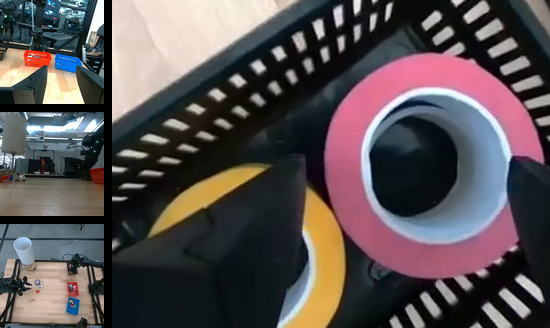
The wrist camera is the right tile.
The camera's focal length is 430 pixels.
- How far is it from the fingertips to the black slatted basket at x=226, y=151 (centimeters)?
= 7.6
- Report the pink tape roll at x=345, y=189's offset above or below the gripper's aim line in the gripper's own frame. I need it in centimeters. Positive means down.
= +0.5
- Horizontal alignment with the yellow roll at x=327, y=249 requires moving which way, left or right?
= left
- remaining gripper advance to the yellow roll at x=327, y=249 (centimeters)?
= 0.8
- distance from camera to the pink tape roll at x=345, y=189 (centimeters)?
= 11.2
- How far is the pink tape roll at x=345, y=189 laterally from where the fingertips are (centimeters)? Positive means right.
= -1.7
